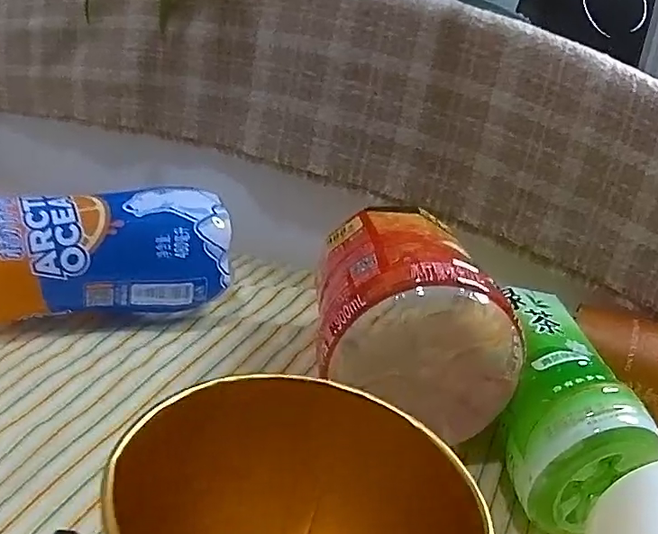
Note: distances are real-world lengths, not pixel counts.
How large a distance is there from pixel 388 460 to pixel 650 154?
0.263m

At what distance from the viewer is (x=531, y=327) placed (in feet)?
0.809

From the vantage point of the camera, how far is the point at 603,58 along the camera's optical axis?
10.89 inches

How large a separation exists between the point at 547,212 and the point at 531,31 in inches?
4.23

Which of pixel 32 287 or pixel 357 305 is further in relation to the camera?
pixel 32 287

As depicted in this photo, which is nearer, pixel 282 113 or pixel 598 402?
pixel 598 402

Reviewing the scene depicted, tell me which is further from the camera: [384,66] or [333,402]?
[384,66]

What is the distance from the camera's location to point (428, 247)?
0.223 m

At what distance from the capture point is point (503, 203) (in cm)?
32.2

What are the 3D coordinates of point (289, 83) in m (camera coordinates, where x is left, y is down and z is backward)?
(0.022, -0.117, -0.336)

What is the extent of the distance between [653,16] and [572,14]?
0.540 ft

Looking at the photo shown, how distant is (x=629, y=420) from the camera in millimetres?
182

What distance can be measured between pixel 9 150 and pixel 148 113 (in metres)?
0.159

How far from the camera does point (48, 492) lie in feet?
0.553

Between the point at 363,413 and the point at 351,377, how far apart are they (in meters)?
0.094

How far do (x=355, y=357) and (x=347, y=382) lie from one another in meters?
0.012

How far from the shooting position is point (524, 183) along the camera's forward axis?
31.3 cm

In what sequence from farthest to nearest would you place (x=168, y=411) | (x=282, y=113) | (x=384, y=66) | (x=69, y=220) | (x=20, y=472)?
(x=282, y=113) > (x=384, y=66) > (x=69, y=220) > (x=20, y=472) > (x=168, y=411)

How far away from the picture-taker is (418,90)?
315 millimetres

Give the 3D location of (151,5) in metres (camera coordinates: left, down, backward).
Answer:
(0.114, -0.187, -0.342)

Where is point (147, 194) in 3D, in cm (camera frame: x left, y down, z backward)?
(8.9, -3.9, -26.7)

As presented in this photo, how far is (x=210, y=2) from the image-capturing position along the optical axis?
33.2 cm

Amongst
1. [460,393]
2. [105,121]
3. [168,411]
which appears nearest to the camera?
[168,411]
